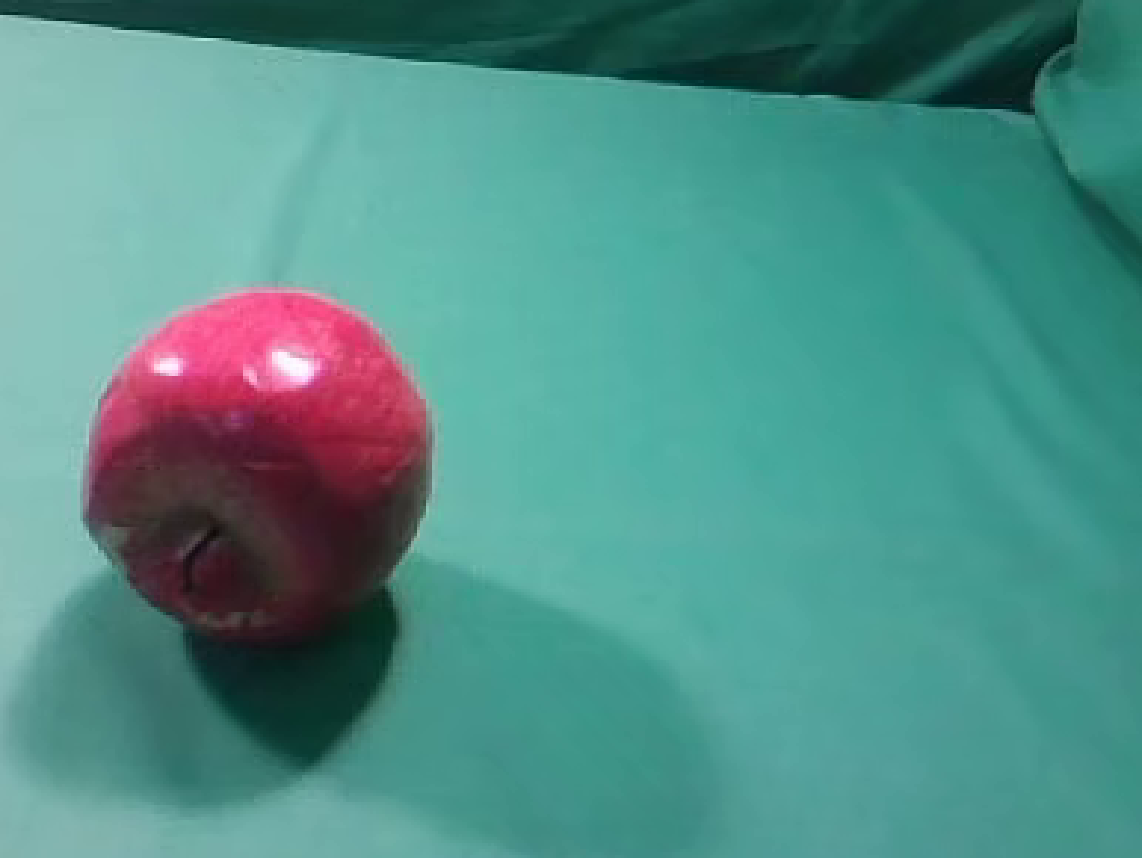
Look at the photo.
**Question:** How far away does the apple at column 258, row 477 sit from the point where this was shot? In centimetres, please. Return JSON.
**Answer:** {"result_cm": 30.0}

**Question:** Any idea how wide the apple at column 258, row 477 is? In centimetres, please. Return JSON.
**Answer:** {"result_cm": 7.7}

